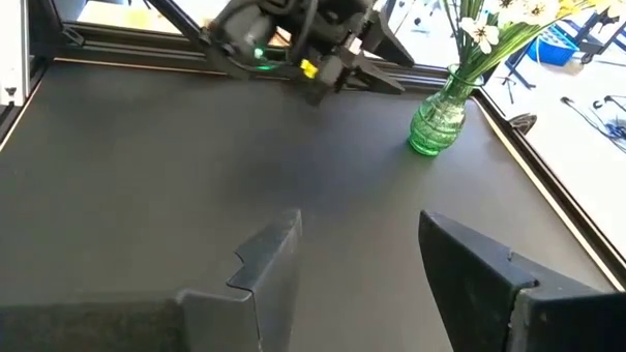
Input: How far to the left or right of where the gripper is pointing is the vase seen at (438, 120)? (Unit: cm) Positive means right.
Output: +13.8
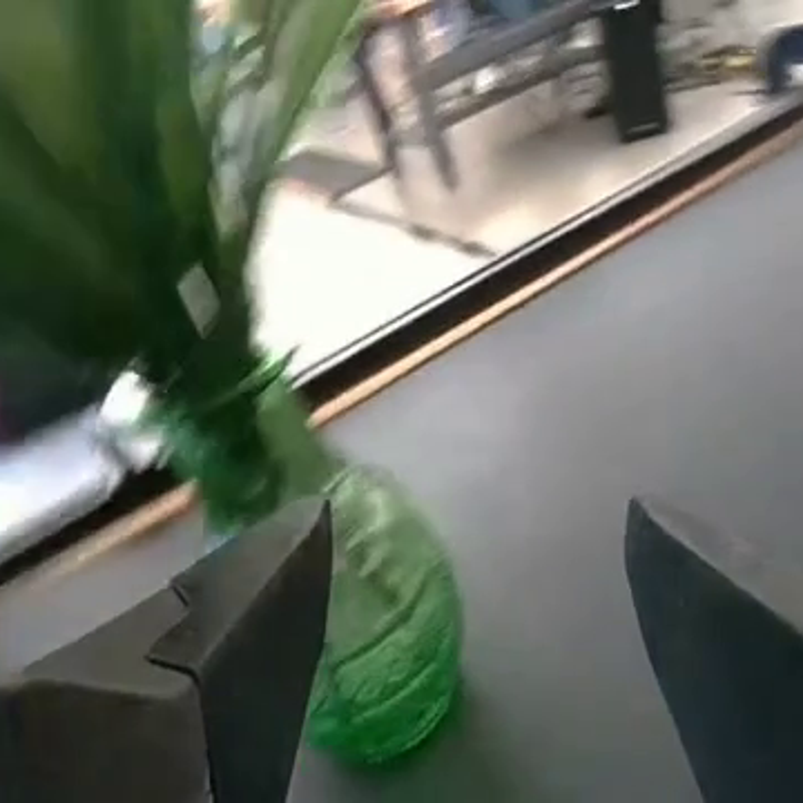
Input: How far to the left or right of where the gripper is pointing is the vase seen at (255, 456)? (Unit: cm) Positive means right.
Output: -5.1
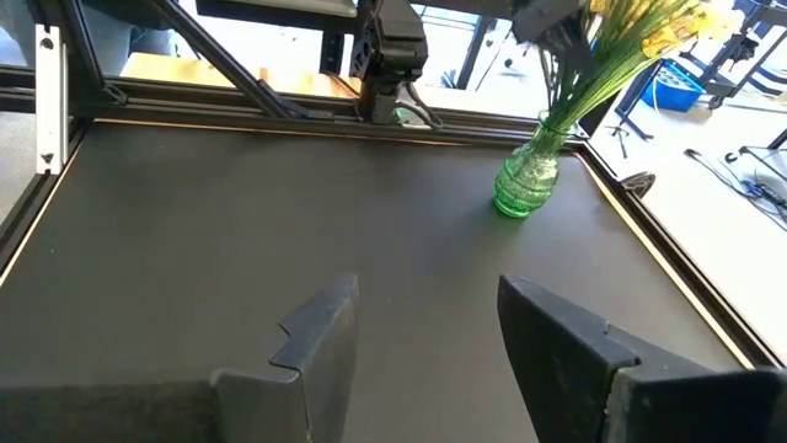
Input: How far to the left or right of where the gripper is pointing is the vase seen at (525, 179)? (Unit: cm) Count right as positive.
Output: +14.7
